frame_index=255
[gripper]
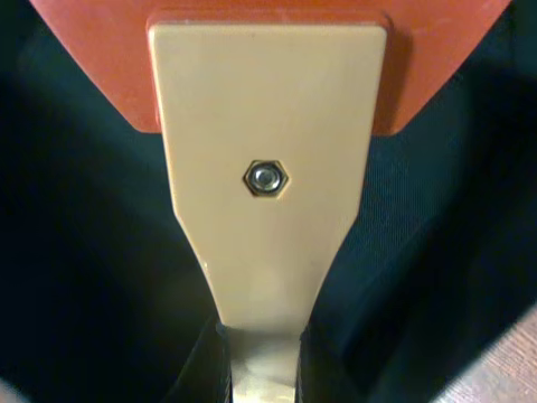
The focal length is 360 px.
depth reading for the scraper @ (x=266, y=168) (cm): 5.9
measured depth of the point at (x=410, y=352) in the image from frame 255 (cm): 13.4
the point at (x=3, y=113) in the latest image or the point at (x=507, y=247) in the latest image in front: point at (x=507, y=247) in the latest image
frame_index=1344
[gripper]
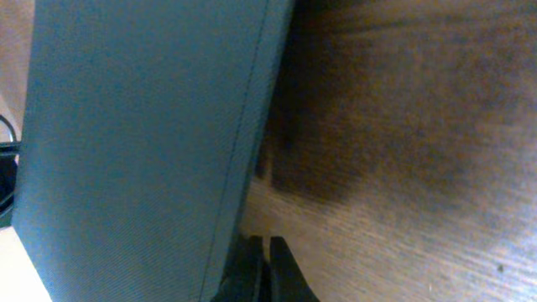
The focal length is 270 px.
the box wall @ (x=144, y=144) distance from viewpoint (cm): 9.8
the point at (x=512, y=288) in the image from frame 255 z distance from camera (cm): 11.2
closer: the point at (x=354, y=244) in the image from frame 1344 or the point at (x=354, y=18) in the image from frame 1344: point at (x=354, y=18) in the image from frame 1344
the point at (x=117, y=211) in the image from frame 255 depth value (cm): 17.3
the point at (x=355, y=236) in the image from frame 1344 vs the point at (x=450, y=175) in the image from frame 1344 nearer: point at (x=450, y=175) in the image from frame 1344
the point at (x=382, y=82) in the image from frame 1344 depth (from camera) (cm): 7.4
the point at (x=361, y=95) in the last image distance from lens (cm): 7.9
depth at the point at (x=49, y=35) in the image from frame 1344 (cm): 15.3
